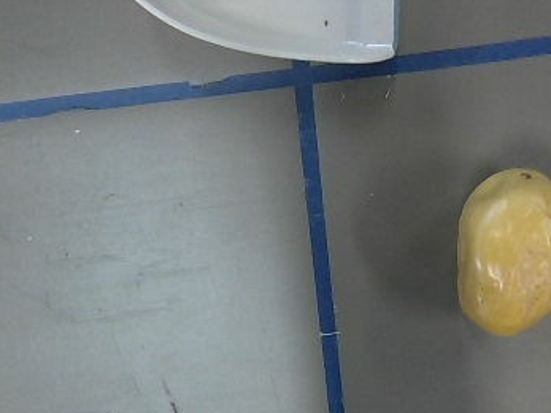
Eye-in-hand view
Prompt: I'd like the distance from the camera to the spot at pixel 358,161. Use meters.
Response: 0.429 m or so.

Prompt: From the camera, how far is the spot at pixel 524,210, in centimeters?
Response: Somewhere near 39.0 cm.

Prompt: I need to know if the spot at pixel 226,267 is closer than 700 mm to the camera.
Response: Yes

